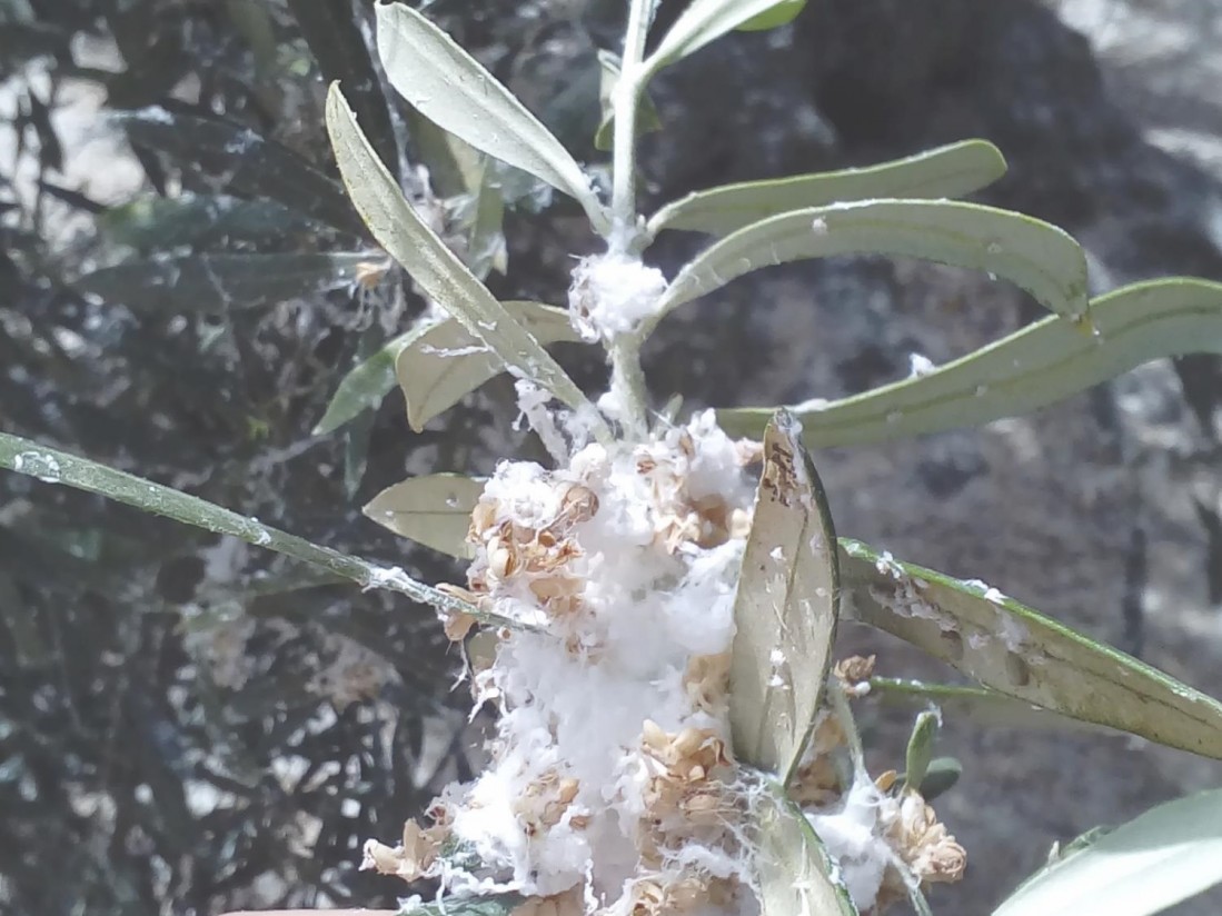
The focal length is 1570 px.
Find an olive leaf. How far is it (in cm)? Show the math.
Pixel: (903, 237)
Endpoints: (702, 251), (1079, 248)
Span in the image = sqrt((1079 - 702)**2 + (251 - 248)**2) = 377 px
Physical span ~ 4.1 cm
Depth = focal length * physical span / span in the image = 1570 * 4.1 / 377 = 17.1 cm
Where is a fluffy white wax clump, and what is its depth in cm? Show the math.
Pixel: (613, 296)
Endpoints: (570, 318), (661, 271)
Span in the image = sqrt((661 - 570)**2 + (318 - 271)**2) = 102 px
Physical span ~ 1.1 cm
Depth = focal length * physical span / span in the image = 1570 * 1.1 / 102 = 16.9 cm
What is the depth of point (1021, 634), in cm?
15.5
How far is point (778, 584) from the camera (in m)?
0.150
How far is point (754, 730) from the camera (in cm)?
15.6
